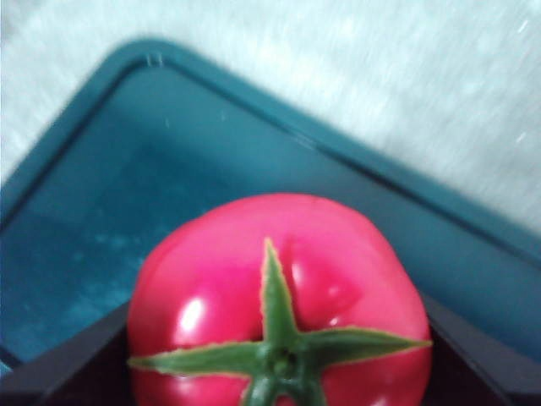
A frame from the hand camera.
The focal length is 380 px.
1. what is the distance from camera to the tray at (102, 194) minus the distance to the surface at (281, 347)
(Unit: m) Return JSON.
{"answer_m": 0.085}
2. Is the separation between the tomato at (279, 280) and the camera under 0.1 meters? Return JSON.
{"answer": true}
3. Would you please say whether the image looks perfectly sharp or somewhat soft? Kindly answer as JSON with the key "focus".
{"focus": "somewhat soft"}
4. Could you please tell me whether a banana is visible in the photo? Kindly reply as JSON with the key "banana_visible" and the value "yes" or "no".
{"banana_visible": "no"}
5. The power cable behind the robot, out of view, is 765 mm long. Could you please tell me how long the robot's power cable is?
765 mm
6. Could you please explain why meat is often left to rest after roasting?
Resting helps the meat keep its juices when it is carved.
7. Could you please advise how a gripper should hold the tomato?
Gently, without squeezing hard.
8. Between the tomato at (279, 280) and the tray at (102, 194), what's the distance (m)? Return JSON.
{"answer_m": 0.114}
